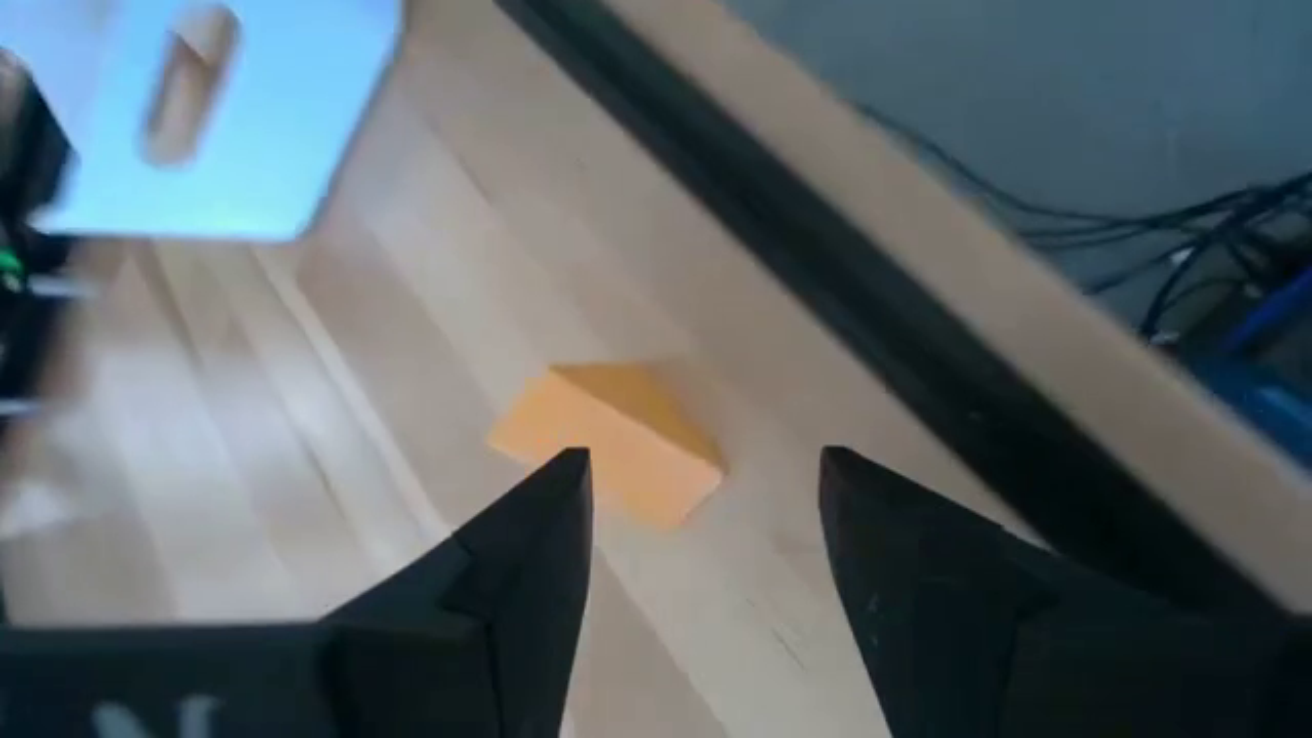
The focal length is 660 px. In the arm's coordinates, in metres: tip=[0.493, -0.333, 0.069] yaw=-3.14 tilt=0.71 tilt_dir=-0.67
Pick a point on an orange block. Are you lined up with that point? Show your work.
Orange block: at (599, 406)
Spot straight below the gripper: (846, 454)
Offset right in the image ≈ -0.052 m
Offset up in the image ≈ 0.011 m
Image right, in the arm's axes = (cos(yaw), sin(yaw)) = (cos(-3.14), sin(-3.14)) = (-1.000, -0.002)
Image up, in the arm's axes = (-sin(yaw), cos(yaw)) = (0.002, -1.000)
Move = offset right * image right + offset up * image up = -0.052 * (-1.000, -0.002) + 0.011 * (0.002, -1.000) = (0.052, -0.011) m
New position = tip + move = (0.493, -0.333) + (0.052, -0.011) = (0.545, -0.344) m
Distance to move = sqrt(0.052^2 + (-0.011)^2) = 0.053 m
Lined up (within 0.02 m)? 0.053 >= 0.02, so no
